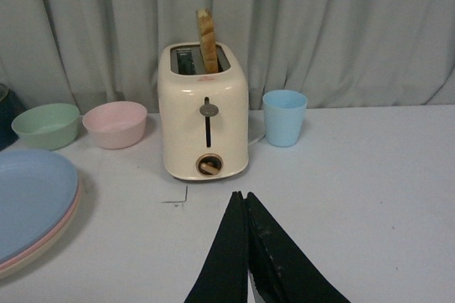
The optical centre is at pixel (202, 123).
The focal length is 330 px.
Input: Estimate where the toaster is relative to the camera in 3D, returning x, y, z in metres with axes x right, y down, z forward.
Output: (0.001, -0.025, 0.445)
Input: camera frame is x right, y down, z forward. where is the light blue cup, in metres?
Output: (0.139, -0.035, 0.616)
